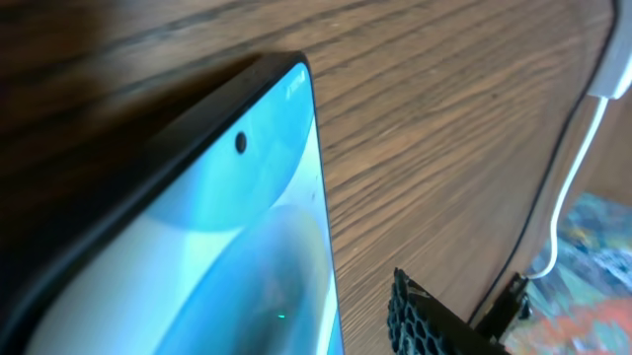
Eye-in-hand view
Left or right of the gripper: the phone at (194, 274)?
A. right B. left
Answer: B. left
